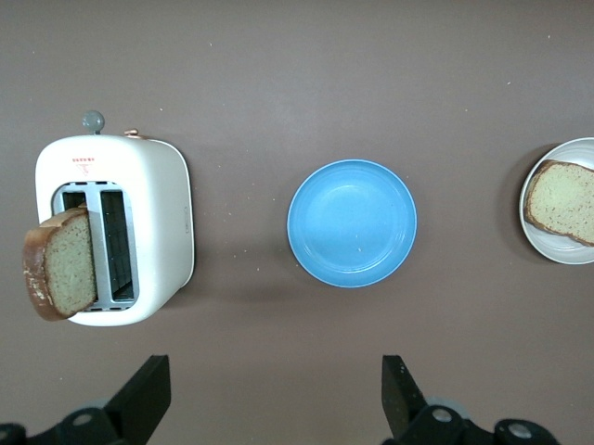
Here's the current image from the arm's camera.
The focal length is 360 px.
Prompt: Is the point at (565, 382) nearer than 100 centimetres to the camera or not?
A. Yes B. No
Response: A

